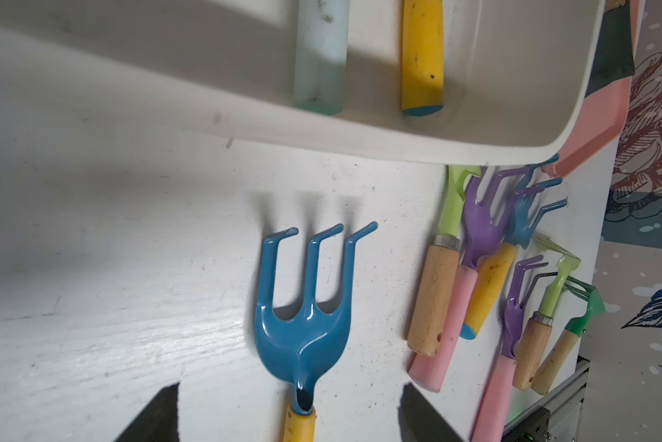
**Question:** How far is the loose rake seen at (x=301, y=316) from where the picture was taken?
A. 29.6 in B. 18.6 in C. 7.4 in D. 11.7 in
**Answer:** C

**Question:** How much left-right adjustment before the fingers are lined up with the loose rake seen at (x=301, y=316)? (in inches)
**Answer:** Right 0.3 in.

